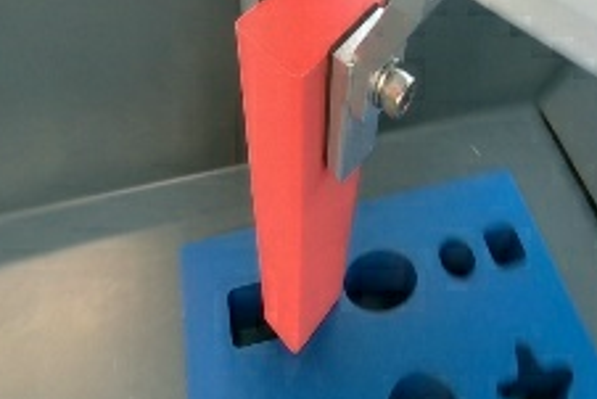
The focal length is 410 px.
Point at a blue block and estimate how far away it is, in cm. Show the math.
Pixel: (455, 387)
Opposite edges: (189, 372), (595, 357)
Size in the image = √((595 − 189)² + (372 − 357)²) = 406 px
Physical size ≈ 22.8 cm
Depth = focal length × physical size / size in the image = 410 × 22.8 / 406 = 23.0 cm
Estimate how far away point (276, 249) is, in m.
0.173
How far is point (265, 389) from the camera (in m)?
0.224
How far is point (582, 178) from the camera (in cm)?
34.0
